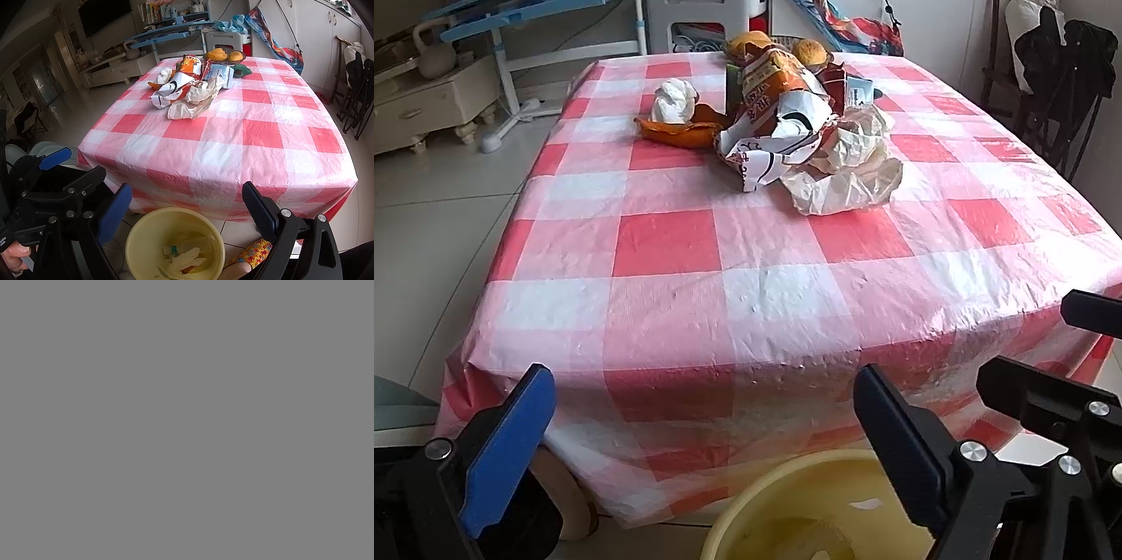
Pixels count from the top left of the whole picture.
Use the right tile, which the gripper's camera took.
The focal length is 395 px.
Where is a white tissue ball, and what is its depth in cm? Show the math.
Location: (674, 99)
Edges: (654, 97), (695, 106)
Apparent size = sqrt((695 - 654)**2 + (106 - 97)**2) = 42 px
Real size ~ 3.5 cm
Depth = focal length * real size / apparent size = 395 * 3.5 / 42 = 32.9 cm
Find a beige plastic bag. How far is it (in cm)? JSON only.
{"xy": [852, 172], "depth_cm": 21.7}
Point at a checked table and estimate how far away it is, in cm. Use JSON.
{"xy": [705, 254], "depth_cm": 20.8}
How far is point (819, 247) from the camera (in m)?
0.209
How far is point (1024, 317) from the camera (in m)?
0.164
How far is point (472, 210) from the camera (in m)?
1.004
